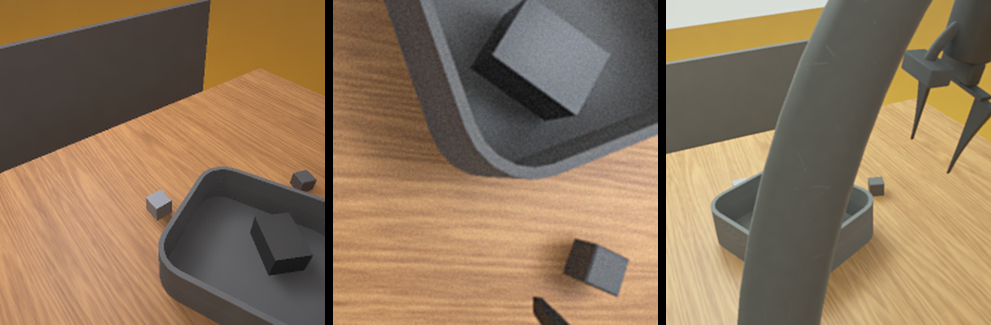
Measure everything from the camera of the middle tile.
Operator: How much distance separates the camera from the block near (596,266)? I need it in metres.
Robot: 0.343 metres
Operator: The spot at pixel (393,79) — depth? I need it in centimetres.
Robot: 30.9 centimetres
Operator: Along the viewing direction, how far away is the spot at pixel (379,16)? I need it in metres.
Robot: 0.305 metres
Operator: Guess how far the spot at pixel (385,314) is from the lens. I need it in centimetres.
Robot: 30.6 centimetres
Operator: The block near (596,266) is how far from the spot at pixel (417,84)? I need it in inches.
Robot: 7.0 inches
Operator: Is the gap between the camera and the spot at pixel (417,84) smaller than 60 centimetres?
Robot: yes
